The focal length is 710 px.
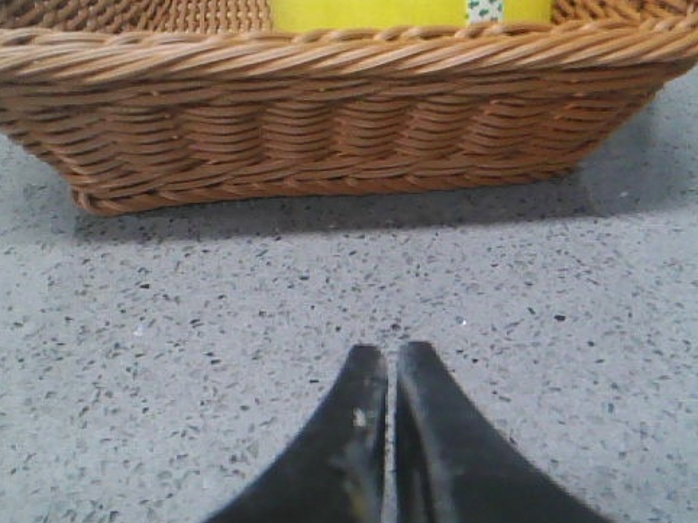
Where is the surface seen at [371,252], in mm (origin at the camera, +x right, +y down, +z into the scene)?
(7, -3, 218)

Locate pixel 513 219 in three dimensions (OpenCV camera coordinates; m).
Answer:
(0.054, -0.014, 0.230)

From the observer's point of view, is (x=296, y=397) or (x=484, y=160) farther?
(x=484, y=160)

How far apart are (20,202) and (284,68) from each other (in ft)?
0.40

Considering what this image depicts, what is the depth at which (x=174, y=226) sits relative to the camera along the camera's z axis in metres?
0.23

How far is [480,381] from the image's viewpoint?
17.7cm

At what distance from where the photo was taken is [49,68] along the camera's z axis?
17.4 centimetres

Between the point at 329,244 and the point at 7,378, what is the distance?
0.09m

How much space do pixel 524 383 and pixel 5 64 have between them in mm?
147

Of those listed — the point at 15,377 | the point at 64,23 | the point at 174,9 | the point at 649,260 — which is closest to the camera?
the point at 15,377

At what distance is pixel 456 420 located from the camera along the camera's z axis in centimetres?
8.6

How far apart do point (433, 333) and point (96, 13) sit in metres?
0.21

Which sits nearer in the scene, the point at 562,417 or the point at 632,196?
the point at 562,417

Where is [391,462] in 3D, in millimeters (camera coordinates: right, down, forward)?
(9, 40, 144)

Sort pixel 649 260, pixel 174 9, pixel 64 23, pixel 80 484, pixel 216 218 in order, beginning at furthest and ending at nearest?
pixel 174 9 > pixel 64 23 > pixel 216 218 > pixel 649 260 > pixel 80 484

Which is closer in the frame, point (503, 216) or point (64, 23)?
point (503, 216)

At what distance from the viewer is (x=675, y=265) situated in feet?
0.68

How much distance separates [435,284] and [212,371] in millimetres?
67

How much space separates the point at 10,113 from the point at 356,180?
3.95 inches

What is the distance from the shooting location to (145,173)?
0.718 ft

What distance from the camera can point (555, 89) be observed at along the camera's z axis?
0.621ft

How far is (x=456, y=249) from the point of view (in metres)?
0.22

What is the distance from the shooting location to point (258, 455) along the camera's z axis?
0.16 m
